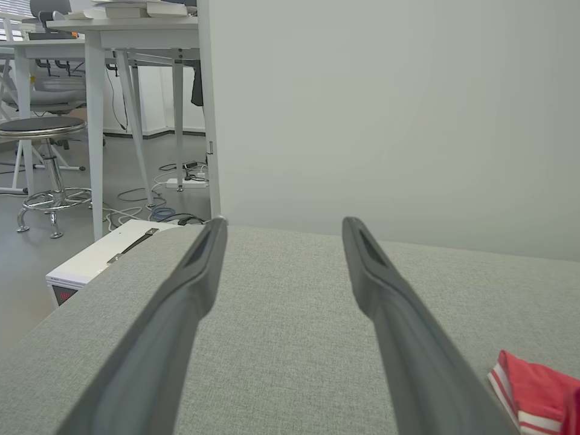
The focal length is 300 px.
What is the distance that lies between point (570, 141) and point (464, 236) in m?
0.28

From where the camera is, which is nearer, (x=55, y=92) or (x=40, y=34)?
(x=40, y=34)

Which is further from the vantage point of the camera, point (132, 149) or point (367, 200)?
point (132, 149)

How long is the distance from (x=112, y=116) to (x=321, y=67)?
2881mm

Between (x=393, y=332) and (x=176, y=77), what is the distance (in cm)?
162.0

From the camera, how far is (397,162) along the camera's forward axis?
0.68 m

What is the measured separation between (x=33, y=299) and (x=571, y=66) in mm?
1479

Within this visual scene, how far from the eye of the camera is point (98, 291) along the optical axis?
1.249 ft

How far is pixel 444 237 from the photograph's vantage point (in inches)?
28.79

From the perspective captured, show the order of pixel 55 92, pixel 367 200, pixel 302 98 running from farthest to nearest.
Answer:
pixel 55 92
pixel 367 200
pixel 302 98

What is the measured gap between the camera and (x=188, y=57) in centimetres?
132.6

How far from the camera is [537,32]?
527 millimetres

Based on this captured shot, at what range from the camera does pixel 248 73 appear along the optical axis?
666mm

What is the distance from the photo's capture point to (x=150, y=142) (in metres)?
2.72

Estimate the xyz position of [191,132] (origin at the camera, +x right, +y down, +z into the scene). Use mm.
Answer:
(-961, -832, 2801)

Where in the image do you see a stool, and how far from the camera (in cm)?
(38, 130), 105.1 cm

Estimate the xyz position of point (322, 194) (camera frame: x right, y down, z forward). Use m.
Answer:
(0.082, -0.060, 0.755)

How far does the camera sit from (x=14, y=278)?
963 millimetres

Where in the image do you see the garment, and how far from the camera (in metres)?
[551,399], 0.240 metres
